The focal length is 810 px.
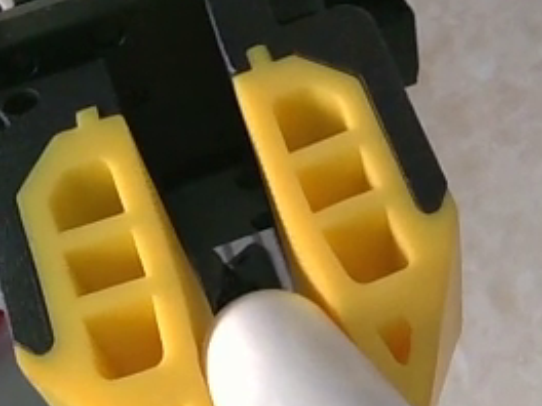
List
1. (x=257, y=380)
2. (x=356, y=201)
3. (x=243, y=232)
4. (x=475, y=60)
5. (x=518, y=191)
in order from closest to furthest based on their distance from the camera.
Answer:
(x=257, y=380) → (x=356, y=201) → (x=243, y=232) → (x=518, y=191) → (x=475, y=60)

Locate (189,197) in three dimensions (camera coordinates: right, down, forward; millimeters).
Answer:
(-16, -1, 164)

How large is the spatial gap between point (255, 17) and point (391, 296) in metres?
0.053

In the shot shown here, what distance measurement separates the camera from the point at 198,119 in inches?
6.20

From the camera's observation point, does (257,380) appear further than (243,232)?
No

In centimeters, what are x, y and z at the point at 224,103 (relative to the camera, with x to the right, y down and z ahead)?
(-0.9, -1.9, 15.6)

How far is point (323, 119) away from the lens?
132 mm

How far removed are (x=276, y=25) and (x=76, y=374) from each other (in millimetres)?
64

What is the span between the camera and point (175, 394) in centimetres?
11.3

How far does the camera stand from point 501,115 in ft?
1.766

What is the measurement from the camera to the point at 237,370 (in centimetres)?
10.5

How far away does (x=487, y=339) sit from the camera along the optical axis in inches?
18.39

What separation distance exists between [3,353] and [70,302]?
78.4 cm

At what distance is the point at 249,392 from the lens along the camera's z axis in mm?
101

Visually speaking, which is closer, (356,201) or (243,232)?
(356,201)

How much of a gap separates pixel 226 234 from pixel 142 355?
1.87 inches

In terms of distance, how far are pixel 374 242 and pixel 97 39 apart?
0.202 feet

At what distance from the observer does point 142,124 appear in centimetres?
15.5

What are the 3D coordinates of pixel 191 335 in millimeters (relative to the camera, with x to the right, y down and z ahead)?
(-11, 19, 116)

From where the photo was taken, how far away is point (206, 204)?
164mm

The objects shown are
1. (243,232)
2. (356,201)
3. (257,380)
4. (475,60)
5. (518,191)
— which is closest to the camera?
(257,380)

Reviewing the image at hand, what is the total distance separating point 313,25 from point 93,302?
57 mm
